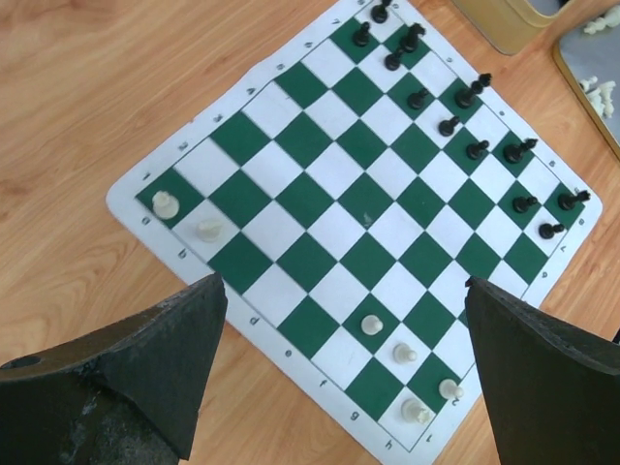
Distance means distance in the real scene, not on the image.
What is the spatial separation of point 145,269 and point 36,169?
0.108 metres

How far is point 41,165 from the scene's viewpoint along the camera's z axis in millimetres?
328

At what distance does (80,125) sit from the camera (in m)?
0.338

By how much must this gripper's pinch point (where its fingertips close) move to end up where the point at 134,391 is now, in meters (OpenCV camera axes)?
(-0.049, 0.014, -0.060)

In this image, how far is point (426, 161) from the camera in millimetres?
380

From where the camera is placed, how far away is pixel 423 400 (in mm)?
339

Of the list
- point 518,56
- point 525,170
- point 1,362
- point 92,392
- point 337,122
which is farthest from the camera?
point 518,56

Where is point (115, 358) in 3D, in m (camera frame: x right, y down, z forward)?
(-0.037, 0.024, 0.082)

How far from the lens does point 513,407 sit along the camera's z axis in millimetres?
102

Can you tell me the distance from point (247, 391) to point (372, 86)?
28.4cm

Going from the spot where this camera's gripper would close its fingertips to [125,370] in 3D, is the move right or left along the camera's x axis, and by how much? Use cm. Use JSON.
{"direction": "left", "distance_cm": 4.9}

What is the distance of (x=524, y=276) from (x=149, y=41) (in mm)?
389

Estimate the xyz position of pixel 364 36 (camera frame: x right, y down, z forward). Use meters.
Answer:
(0.052, -0.183, 0.387)

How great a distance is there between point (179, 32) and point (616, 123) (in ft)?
1.482

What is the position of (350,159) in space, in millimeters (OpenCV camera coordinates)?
(36, -64, 368)

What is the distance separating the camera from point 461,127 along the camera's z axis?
1.291 ft

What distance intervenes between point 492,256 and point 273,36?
282 millimetres

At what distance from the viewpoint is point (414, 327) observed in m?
0.349

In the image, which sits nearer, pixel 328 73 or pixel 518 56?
pixel 328 73

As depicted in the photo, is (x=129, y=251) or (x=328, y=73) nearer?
(x=129, y=251)

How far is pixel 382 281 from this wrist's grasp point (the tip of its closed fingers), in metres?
0.210

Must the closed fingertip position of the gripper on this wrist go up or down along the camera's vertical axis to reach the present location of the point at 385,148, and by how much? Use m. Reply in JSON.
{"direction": "up", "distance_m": 0.095}

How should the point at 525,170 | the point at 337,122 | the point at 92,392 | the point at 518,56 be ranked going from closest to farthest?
the point at 92,392, the point at 337,122, the point at 525,170, the point at 518,56

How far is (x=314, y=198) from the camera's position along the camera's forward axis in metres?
0.356

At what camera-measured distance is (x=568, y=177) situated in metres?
0.405

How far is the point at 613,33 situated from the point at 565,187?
0.212 meters

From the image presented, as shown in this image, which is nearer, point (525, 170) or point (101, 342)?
point (101, 342)
